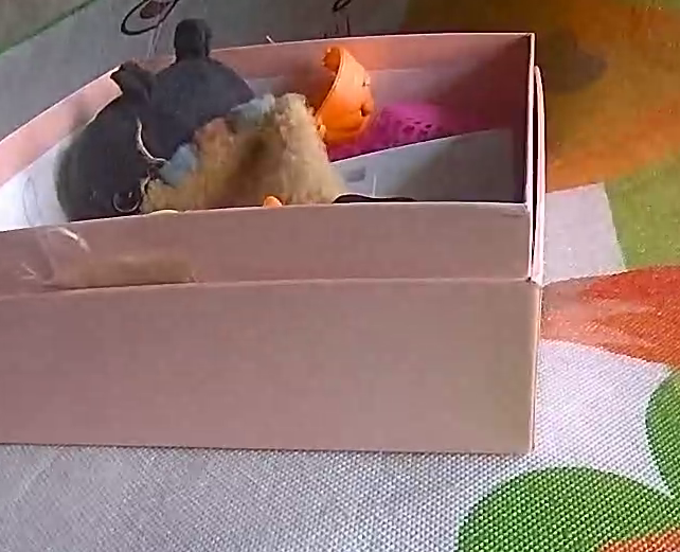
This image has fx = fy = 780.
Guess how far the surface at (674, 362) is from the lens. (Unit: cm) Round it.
22 cm.
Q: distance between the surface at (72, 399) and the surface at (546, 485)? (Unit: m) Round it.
0.13 m.
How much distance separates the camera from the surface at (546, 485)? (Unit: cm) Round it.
18 cm.
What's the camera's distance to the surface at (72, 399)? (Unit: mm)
211 mm.
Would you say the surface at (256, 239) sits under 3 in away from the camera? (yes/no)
No.
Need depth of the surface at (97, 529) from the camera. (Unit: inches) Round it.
7 in.
